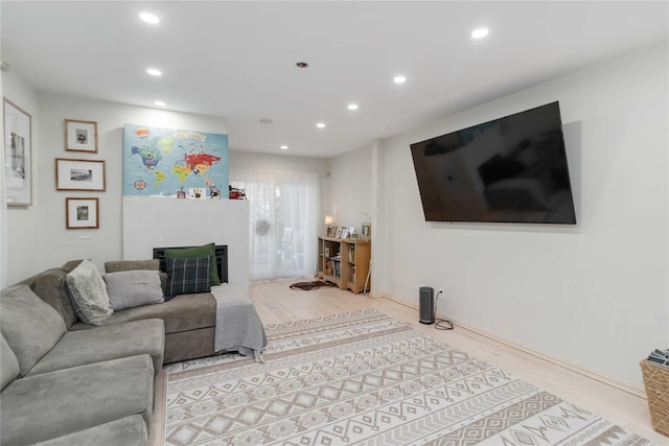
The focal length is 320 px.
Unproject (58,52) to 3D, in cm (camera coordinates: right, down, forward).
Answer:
(-209, -129, 242)

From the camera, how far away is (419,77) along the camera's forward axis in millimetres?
2811

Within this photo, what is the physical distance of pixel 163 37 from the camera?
2.18 metres

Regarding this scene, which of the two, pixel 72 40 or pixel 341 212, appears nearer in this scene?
pixel 72 40

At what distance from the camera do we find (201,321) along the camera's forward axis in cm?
284

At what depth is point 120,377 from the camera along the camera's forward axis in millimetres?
1698

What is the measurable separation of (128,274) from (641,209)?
13.9 feet

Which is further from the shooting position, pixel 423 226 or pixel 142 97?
pixel 423 226

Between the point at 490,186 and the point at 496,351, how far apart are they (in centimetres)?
161

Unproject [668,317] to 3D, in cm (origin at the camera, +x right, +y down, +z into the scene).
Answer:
(230, 65, 221)

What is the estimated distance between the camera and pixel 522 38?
2170 millimetres

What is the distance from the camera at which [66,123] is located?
3.29 metres

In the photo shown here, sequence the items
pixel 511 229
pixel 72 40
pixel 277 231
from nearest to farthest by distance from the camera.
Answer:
pixel 72 40 → pixel 511 229 → pixel 277 231

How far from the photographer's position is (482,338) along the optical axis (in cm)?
341

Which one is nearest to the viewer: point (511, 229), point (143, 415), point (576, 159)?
point (143, 415)

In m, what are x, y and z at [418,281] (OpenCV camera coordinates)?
(1.16, 0.81, 4.42)

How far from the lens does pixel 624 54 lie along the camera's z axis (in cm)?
241

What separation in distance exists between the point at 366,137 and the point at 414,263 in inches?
80.8

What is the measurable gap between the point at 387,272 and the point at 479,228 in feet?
5.85

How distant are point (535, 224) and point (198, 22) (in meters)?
3.18

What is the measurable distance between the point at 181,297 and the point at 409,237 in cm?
300

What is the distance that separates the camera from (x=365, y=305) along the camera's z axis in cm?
465

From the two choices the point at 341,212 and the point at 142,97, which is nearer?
the point at 142,97
